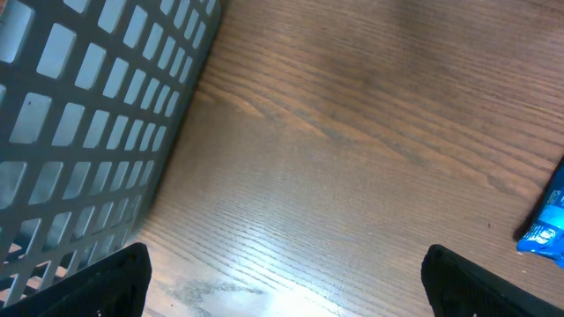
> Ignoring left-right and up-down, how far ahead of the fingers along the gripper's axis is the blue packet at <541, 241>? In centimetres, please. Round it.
Roughly 13 cm.
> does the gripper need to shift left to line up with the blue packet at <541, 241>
No.
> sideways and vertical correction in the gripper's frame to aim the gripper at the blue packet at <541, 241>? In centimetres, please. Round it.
Right: 24 cm, down: 11 cm.
